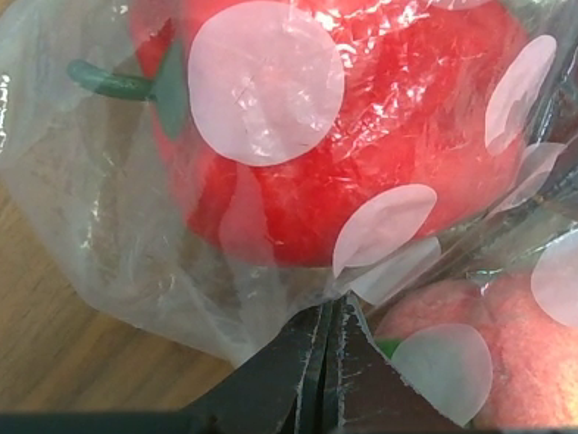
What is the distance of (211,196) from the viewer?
0.106 metres

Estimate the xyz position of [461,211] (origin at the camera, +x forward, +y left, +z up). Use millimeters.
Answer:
(117, -36, 1)

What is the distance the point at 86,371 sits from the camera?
0.558 ft

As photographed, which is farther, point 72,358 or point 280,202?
point 72,358

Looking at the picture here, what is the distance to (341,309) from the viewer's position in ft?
0.418

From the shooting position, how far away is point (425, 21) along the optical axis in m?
0.099

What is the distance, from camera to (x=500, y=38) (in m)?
0.105

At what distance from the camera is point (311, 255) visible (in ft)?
0.354

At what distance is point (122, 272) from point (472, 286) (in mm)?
88

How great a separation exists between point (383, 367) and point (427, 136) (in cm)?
4.2

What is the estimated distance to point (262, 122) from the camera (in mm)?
98

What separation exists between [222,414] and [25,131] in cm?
10.0

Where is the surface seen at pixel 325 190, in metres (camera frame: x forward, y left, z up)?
(0.100, -0.007, 0.005)

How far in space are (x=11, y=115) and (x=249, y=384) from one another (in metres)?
0.098

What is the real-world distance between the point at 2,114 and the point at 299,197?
8.8 cm

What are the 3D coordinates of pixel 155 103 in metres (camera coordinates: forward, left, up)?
(0.110, 0.024, 0.021)

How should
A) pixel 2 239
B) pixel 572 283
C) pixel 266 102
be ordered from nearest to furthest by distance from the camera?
pixel 266 102 → pixel 572 283 → pixel 2 239

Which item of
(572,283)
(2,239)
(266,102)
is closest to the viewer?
(266,102)

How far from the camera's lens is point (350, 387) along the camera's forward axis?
85 millimetres

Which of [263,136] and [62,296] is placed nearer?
[263,136]

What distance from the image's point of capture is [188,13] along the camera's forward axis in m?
0.097

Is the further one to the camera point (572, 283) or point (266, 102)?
point (572, 283)

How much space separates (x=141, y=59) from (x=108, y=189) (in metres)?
0.042
